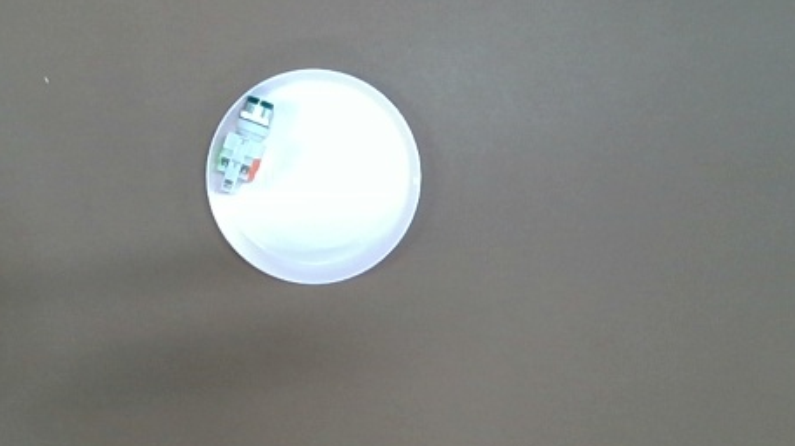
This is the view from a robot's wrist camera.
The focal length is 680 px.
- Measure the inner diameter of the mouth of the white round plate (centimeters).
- 17.3 cm
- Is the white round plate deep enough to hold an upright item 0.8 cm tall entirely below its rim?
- Yes
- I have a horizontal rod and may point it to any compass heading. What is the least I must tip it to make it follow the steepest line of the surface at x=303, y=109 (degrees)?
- 3 deg
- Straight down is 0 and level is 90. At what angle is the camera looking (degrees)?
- 7 deg
